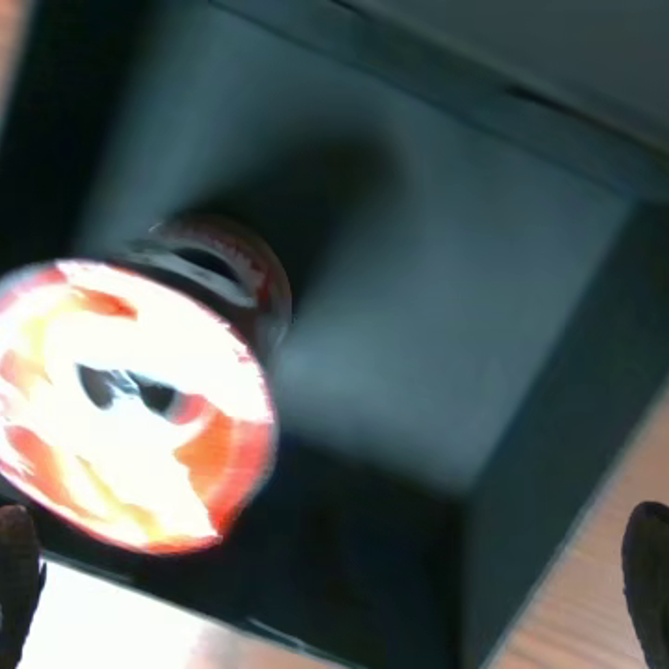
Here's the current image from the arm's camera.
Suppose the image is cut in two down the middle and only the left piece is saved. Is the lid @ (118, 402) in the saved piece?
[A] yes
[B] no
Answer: A
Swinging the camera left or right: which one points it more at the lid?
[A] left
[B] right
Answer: A
